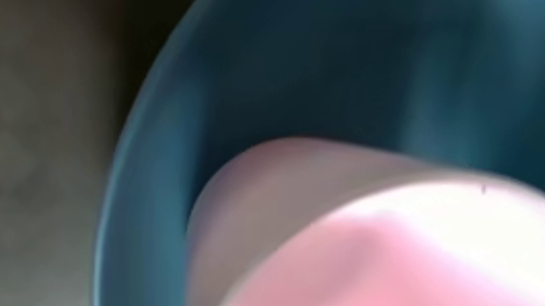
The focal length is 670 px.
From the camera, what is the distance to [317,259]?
7.43 inches

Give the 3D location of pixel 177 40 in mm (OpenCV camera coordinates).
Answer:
(-18, -21, 129)

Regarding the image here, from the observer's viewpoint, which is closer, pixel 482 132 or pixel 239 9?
pixel 239 9

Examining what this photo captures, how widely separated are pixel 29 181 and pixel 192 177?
4.5 cm

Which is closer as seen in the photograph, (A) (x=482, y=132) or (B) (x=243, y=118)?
(B) (x=243, y=118)

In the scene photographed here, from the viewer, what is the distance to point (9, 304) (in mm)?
177

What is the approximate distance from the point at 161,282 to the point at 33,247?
41mm

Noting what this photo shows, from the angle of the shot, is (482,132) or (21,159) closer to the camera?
(21,159)

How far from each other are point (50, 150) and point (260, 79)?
5.8 centimetres

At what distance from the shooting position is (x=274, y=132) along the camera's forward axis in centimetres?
18.2

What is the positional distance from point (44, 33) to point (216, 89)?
0.047 metres

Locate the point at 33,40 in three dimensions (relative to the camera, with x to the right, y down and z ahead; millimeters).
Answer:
(-60, -29, 166)

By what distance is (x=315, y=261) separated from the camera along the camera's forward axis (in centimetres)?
18.9

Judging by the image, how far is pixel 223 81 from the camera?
0.161m

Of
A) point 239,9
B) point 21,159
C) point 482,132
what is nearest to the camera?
point 239,9

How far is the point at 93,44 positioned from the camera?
0.170 m

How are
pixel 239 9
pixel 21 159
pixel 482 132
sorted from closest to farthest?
1. pixel 239 9
2. pixel 21 159
3. pixel 482 132

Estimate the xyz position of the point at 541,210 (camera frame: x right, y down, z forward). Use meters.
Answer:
(0.040, 0.009, 0.107)

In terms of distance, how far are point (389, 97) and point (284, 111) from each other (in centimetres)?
3.0

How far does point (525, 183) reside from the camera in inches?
8.13

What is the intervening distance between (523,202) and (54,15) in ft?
0.386

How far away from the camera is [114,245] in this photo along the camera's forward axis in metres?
0.135

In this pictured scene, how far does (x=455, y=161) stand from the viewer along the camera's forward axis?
0.656 feet
